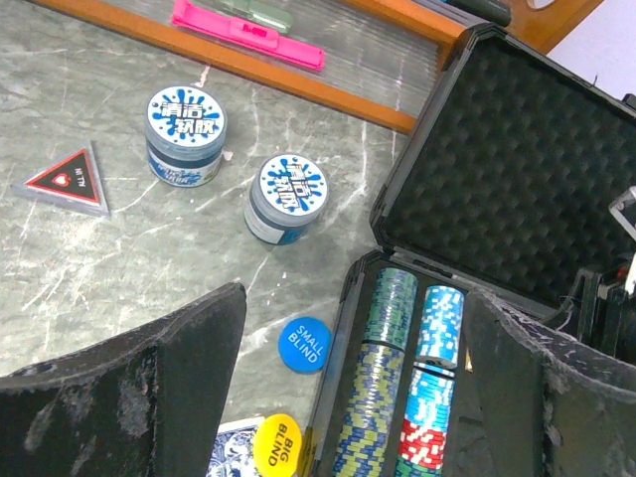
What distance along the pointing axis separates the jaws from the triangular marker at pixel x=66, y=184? 177 mm from the fingertips.
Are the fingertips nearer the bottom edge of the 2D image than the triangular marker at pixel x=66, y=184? Yes.
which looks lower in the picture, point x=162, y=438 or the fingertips Point x=162, y=438 is lower in the picture.
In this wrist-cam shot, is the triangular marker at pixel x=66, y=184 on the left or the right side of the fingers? Pretty sure it's left.
